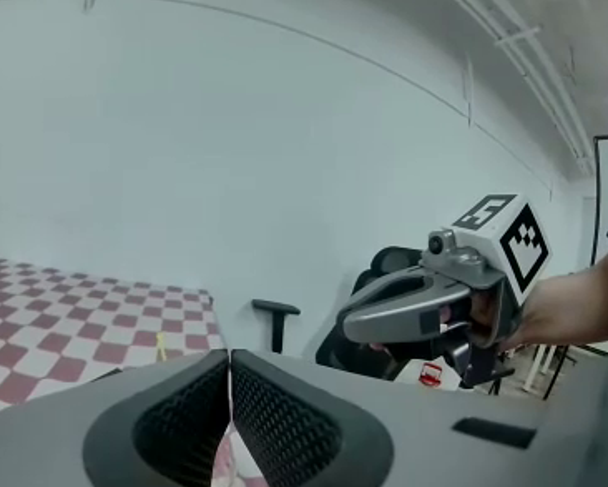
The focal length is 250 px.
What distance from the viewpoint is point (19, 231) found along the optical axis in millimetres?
630

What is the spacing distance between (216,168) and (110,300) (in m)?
0.69

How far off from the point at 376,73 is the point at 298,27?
1.757 feet

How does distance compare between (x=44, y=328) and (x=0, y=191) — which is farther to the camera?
(x=0, y=191)

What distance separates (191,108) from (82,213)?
0.67 meters

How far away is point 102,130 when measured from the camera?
0.76 m

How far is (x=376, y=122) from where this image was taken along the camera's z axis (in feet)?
4.53

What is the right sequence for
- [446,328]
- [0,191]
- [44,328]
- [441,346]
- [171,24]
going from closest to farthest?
[446,328] → [441,346] → [44,328] → [0,191] → [171,24]

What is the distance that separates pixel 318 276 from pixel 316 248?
0.15 meters

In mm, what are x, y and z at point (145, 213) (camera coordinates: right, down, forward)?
(-653, -121, 896)

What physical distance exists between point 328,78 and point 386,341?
1.38 m

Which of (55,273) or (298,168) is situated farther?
(298,168)

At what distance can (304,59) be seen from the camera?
3.735 ft

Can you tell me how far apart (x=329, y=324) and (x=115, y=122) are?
1.47m

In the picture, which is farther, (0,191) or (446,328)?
(0,191)

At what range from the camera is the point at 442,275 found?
25.1 centimetres

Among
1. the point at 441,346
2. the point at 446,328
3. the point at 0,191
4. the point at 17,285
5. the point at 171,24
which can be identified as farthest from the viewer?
the point at 171,24

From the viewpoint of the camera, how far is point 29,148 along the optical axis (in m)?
0.60

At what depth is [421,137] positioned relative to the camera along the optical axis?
5.133 feet

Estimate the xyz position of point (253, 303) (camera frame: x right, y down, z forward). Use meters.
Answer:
(-0.228, 0.283, 1.149)

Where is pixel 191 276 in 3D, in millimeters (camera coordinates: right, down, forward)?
(-486, 155, 1027)

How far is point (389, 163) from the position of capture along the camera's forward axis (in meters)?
1.45

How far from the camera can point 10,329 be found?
1.044ft
